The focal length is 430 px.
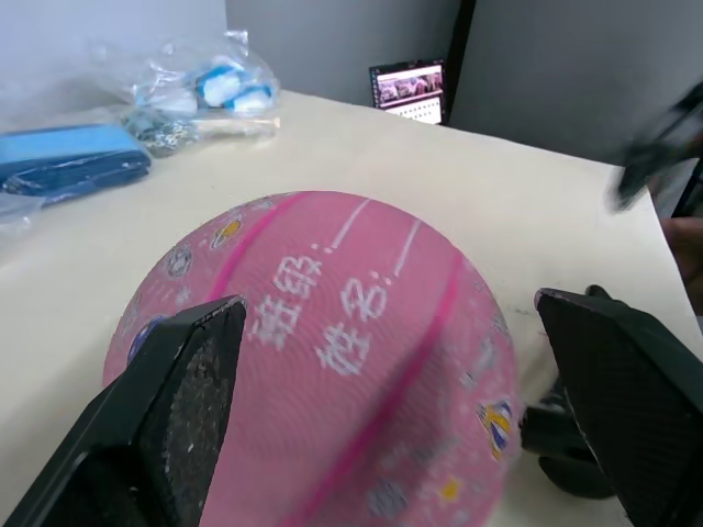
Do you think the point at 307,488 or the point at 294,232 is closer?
the point at 307,488

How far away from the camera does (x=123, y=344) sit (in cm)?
14.4

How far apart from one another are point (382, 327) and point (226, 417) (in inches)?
1.87

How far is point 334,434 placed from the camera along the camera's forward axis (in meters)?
0.108

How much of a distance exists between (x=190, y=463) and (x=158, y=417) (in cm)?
1.3

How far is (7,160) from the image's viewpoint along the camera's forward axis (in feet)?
1.185

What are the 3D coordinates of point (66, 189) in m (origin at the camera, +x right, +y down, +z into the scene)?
(-0.268, -0.070, 0.400)

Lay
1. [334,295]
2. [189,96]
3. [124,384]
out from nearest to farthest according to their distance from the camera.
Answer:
[124,384], [334,295], [189,96]

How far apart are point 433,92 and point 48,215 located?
86.4 centimetres

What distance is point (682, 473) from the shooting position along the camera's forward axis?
6.1cm

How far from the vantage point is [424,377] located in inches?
4.57

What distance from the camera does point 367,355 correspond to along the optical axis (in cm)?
11.5

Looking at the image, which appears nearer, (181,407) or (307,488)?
(181,407)

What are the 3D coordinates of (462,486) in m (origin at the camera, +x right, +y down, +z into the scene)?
(0.031, 0.062, 0.119)

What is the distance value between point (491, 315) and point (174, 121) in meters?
0.495

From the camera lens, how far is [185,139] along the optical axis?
53.2cm

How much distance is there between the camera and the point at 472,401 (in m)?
0.124

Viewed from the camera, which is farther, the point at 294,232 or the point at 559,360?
the point at 294,232

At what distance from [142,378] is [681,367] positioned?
0.080 metres

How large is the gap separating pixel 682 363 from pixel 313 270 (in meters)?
0.089

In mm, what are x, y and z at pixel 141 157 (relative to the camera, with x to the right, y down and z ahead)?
(-219, -111, 445)

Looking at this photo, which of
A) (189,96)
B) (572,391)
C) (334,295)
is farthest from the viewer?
(189,96)

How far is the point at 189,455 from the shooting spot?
6.8cm
